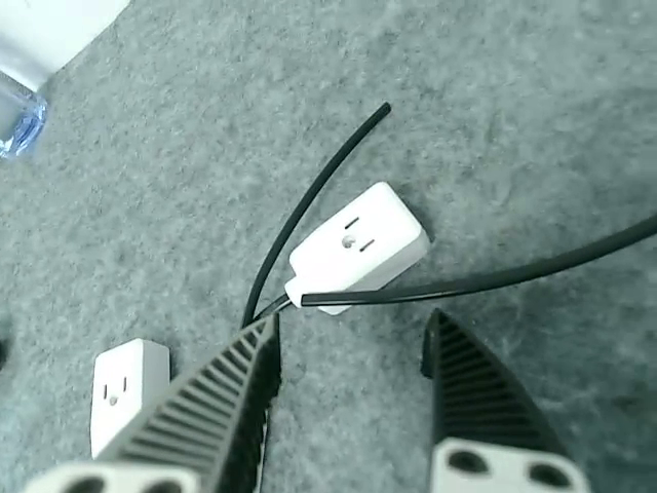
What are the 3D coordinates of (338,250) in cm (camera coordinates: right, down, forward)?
(0.7, 0.3, 17.6)

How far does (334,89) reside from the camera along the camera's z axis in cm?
23.3

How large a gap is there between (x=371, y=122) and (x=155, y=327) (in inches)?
5.74

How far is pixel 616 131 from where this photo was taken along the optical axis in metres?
0.17

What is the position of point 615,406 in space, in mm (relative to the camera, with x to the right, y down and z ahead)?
(88, 48, 138)

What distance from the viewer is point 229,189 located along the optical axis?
24.5cm

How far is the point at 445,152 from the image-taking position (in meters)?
0.19

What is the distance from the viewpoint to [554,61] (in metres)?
0.18

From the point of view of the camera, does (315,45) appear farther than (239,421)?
Yes

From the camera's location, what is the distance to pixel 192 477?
2.98 inches

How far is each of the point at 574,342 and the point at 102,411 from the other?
186 millimetres

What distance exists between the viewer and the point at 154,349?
21.1 cm

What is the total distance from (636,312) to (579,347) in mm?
20

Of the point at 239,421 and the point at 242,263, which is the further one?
the point at 242,263

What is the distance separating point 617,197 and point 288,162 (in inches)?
5.50

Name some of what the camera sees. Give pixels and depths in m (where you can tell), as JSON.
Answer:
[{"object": "outlet socket", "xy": [354, 247], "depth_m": 0.174}, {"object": "black cord", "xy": [493, 276]}]

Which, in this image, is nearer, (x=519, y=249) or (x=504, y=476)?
(x=504, y=476)

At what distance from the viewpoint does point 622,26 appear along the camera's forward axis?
0.17 metres
